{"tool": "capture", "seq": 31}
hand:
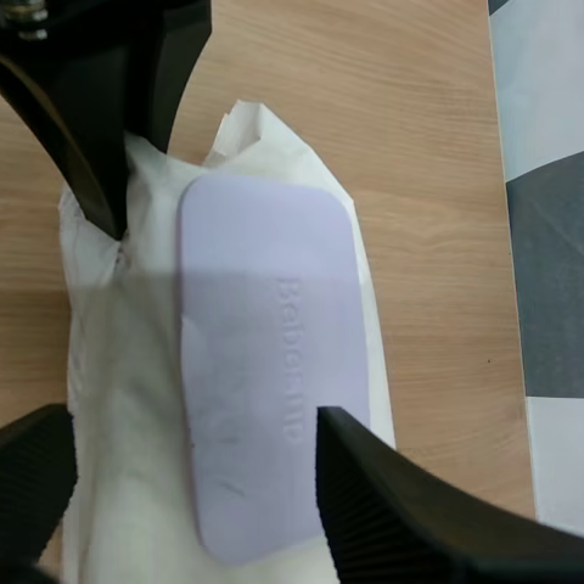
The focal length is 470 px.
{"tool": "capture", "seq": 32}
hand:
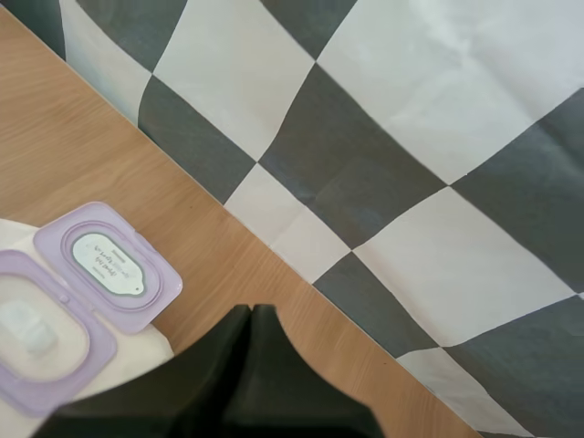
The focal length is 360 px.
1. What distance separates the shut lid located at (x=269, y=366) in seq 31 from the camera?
Close to 0.144 meters.
